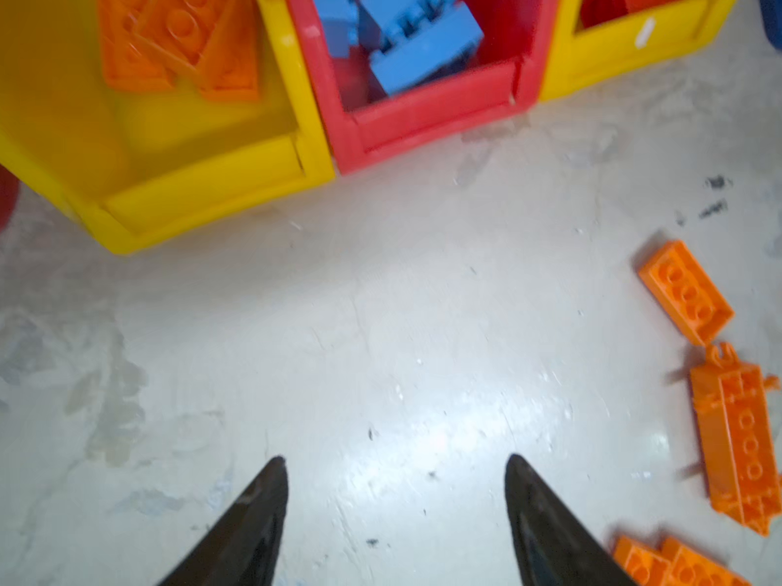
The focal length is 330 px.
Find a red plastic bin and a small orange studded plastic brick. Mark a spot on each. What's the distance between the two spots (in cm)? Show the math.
Red plastic bin: at (372, 130), depth ≈ 16.8 cm
Small orange studded plastic brick: at (674, 277), depth ≈ 22.4 cm
Gap across the image ≈ 21.3 cm
Depth gap = 22.4 - 16.8 = 5.6 cm
Distance = √(gap across the image² + depth gap²) = √(21.3² + 5.6²) = 22.0 cm
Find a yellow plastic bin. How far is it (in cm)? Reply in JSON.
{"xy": [146, 164], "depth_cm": 19.3}
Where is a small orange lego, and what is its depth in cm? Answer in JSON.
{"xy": [730, 386], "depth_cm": 22.0}
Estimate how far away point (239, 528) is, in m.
0.065
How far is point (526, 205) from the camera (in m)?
0.222
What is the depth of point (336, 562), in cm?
21.0
